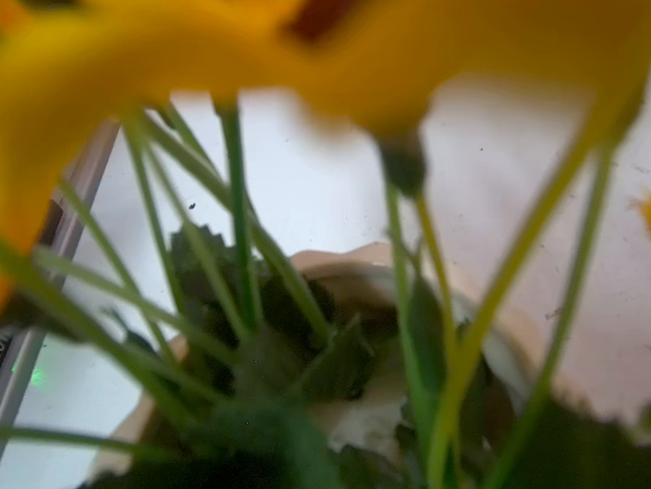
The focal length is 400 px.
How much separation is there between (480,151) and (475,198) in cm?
3.6

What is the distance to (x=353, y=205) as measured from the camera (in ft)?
0.72

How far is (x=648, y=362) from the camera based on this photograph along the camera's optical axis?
0.13m

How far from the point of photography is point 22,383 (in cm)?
20.6

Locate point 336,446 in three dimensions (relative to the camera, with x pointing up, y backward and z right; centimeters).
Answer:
(-4.1, -9.0, 0.3)

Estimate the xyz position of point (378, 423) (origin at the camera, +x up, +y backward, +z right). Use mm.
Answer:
(-38, -93, 12)

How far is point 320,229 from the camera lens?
21.5 cm

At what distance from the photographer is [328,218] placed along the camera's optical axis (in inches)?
8.58

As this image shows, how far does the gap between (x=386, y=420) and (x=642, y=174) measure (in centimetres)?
18.1

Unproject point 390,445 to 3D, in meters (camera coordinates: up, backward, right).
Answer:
(-0.040, -0.088, 0.015)

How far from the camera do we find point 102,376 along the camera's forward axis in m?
0.20

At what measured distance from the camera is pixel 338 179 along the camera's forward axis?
234 mm

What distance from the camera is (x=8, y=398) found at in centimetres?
20.3

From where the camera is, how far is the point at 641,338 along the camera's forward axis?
0.14 metres
